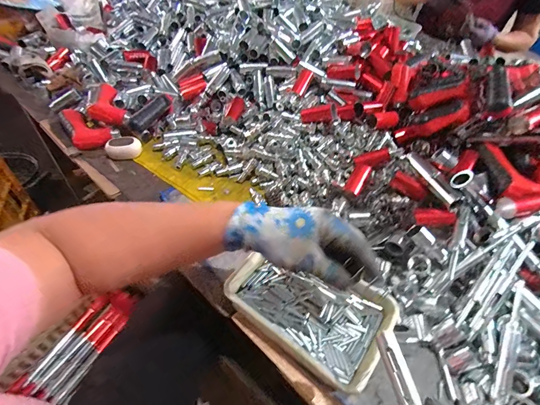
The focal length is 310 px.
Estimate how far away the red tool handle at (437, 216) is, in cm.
48.6
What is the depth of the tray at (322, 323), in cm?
41.5
